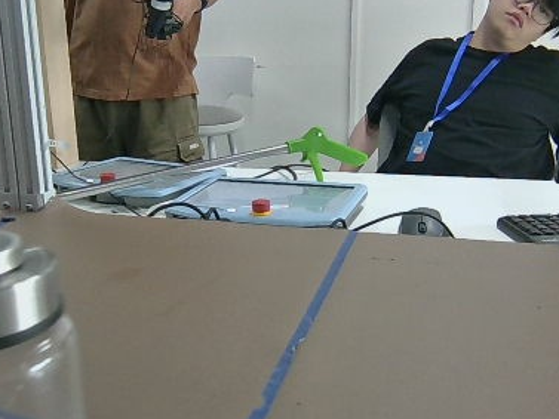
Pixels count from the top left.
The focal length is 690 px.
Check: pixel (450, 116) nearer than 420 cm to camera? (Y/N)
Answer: Y
